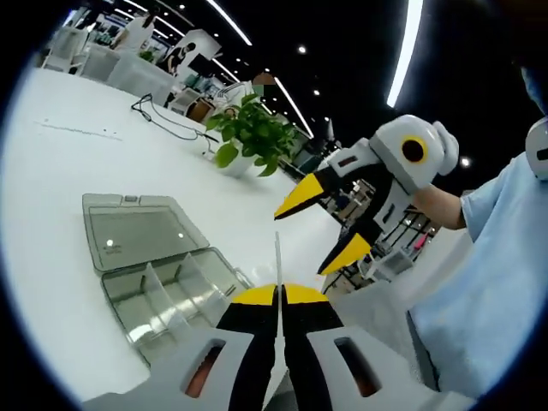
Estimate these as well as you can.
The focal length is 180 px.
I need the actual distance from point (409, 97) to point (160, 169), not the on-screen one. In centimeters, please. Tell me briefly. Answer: Straight line: 313.0 cm.
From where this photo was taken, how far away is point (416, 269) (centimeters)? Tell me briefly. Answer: Looks like 179.4 cm.
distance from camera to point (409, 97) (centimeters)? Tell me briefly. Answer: Estimated at 184.1 cm.
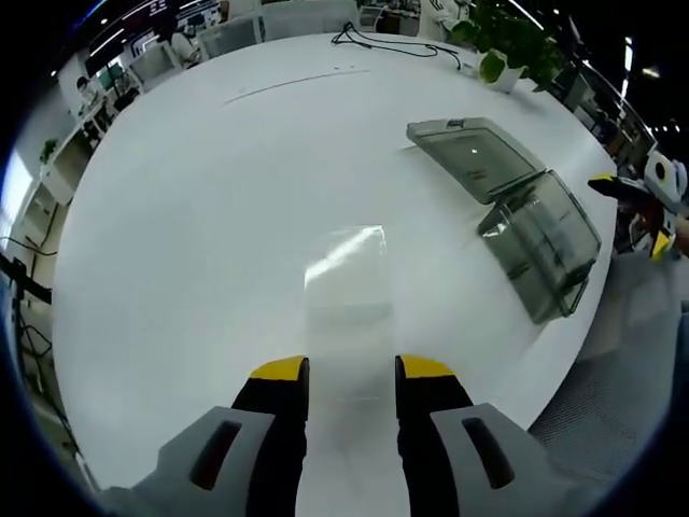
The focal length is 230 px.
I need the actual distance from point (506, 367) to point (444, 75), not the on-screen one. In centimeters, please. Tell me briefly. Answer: Straight line: 60.4 cm.
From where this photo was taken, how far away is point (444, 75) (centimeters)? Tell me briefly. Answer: Looks like 39.2 cm.
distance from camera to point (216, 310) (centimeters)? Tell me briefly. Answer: Estimated at 14.4 cm.
